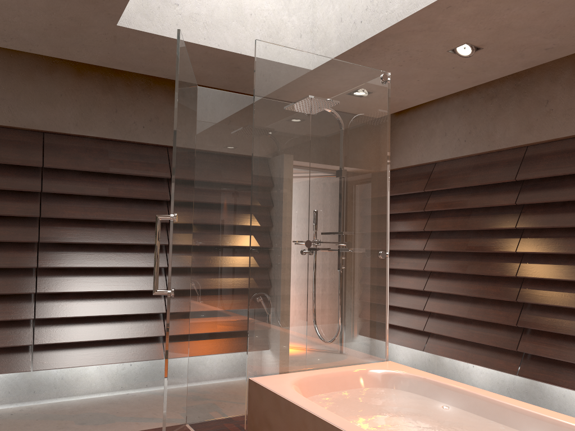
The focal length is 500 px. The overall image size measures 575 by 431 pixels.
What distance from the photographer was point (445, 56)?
11.5 feet

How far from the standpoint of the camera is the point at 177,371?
2698mm

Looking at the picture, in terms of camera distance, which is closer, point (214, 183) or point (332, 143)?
point (332, 143)

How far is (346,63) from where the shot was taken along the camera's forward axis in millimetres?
2828

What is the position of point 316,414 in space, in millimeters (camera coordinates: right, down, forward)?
(111, 763, 1909)

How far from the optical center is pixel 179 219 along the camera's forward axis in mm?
2601

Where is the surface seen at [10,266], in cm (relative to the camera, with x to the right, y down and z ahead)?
(-201, 37, 361)

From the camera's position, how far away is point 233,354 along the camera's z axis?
11.0ft

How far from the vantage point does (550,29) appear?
119 inches

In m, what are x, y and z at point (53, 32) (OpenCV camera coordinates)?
(-1.52, -1.19, 3.24)

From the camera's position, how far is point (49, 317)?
3.72 meters

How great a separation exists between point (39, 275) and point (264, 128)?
2.32m

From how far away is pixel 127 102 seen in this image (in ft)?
13.6

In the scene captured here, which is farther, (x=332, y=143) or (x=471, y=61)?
(x=471, y=61)

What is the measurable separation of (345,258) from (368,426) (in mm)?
957

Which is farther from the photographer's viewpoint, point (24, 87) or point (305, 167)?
point (24, 87)

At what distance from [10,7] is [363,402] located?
9.61 feet

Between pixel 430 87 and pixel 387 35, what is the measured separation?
45.4 inches

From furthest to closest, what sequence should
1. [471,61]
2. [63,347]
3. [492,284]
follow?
[492,284], [63,347], [471,61]

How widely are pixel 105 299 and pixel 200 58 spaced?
6.64ft

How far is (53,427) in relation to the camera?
121 inches

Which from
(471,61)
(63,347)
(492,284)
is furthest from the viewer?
(492,284)

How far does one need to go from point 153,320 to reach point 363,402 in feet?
7.70
